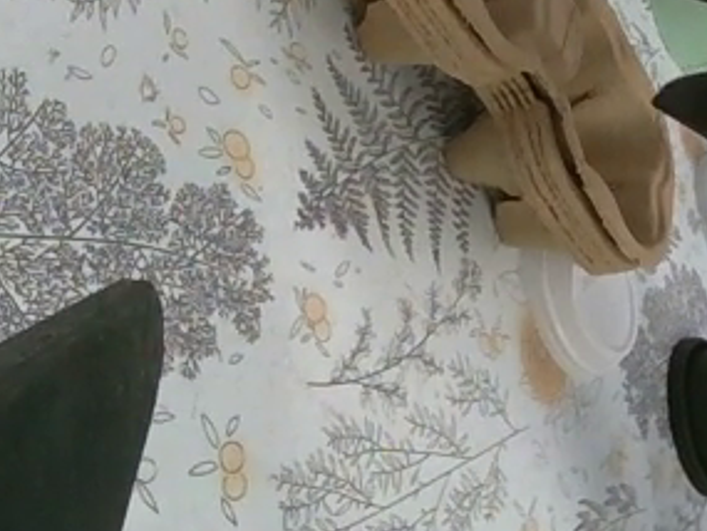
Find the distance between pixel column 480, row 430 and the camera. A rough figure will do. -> About 43 centimetres.
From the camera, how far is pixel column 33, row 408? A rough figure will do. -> About 11 centimetres.
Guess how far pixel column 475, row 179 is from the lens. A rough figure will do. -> About 44 centimetres.
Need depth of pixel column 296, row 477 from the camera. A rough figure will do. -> About 34 centimetres.
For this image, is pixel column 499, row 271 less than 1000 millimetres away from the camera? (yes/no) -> Yes.
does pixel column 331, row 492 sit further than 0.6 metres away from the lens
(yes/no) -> No.
